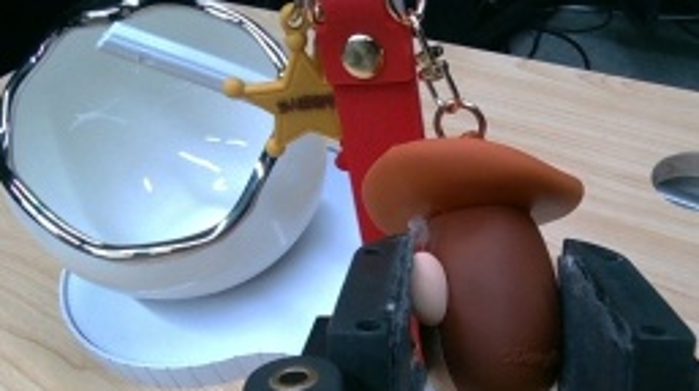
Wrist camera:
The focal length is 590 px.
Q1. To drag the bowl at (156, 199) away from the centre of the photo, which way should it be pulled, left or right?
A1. left

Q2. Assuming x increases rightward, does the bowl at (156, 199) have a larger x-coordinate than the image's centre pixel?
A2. no

